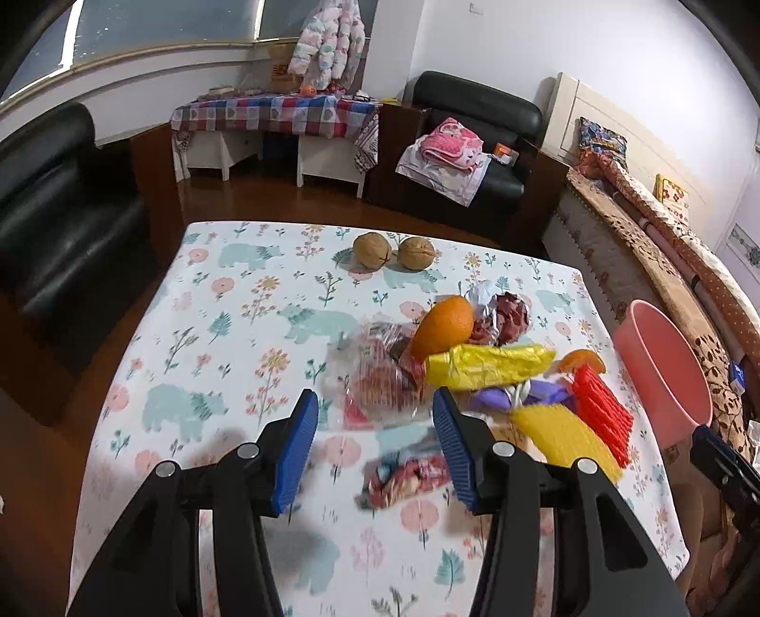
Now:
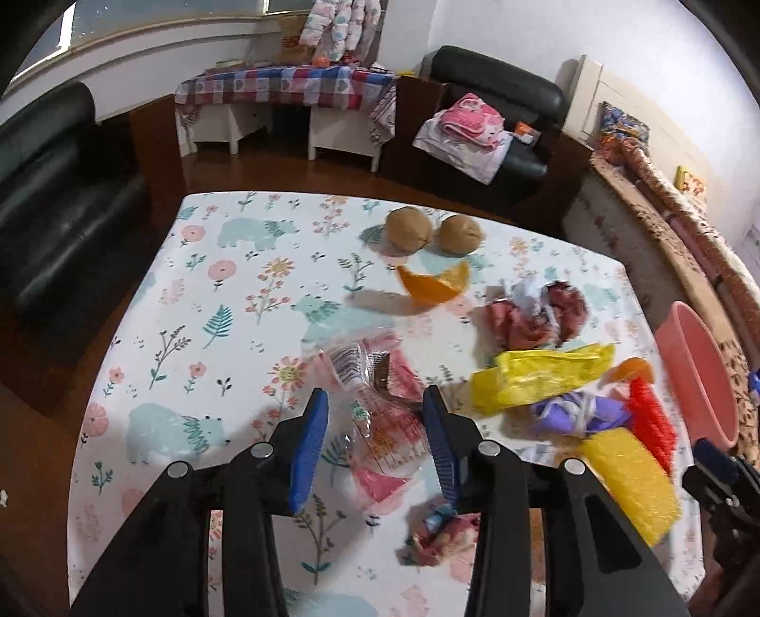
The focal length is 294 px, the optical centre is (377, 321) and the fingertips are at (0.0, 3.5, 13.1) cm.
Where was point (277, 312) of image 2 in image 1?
[266, 316]
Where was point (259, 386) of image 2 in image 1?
[252, 370]
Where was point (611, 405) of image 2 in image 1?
[551, 387]
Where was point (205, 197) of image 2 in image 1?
[207, 225]
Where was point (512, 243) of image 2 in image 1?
[467, 258]
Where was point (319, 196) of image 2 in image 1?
[300, 225]
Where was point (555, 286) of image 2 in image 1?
[503, 296]
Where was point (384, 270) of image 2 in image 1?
[351, 284]
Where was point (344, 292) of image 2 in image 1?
[318, 301]
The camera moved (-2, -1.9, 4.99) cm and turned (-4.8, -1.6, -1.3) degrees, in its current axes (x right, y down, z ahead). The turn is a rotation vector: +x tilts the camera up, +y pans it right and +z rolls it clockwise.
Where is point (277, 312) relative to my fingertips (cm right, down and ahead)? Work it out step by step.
Same point in image 1: (266, 316)
Lens distortion: small
Corrected for the turn = (266, 316) rotated by (4.8, 1.6, 1.3) degrees = (275, 289)
Parallax in y = 289 − 312 = -23 px
Pixels from centre = 289 − 321 = -32 px
Depth = (focal length × move down − pixels from centre × move ahead) ÷ parallax = (294 × (-1.9) − (-32) × 4.99) ÷ (-23) = (-558.6 − (-159.68)) ÷ (-23) = -398.92 ÷ (-23) = 17.3 cm
Right of the camera ≈ -6.2 cm
Down from the camera ≈ -0.6 cm
Offset = (right, down, depth) − fingertips = (-6.2, -0.6, 17.3) − (0.0, 3.5, 13.1) = (-6.2, -4.1, 4.2) cm
Between the fingers? no
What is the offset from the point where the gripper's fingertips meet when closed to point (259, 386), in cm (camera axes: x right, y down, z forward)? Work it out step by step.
Same point in image 1: (252, 370)
Lens distortion: small
Corrected for the turn = (252, 370) rotated by (4.8, 1.6, 1.3) degrees = (262, 342)
Parallax in y = 342 − 386 = -44 px
Pixels from centre = 342 − 321 = 21 px
Depth = (focal length × move down − pixels from centre × move ahead) ÷ parallax = (294 × (-1.9) − 21 × 4.99) ÷ (-44) = (-558.6 − 104.79) ÷ (-44) = -663.39 ÷ (-44) = 15.1 cm
Right of the camera ≈ -6.5 cm
Down from the camera ≈ 3.6 cm
Offset = (right, down, depth) − fingertips = (-6.5, 3.6, 15.1) − (0.0, 3.5, 13.1) = (-6.5, 0.1, 2.0) cm
Between the fingers? no
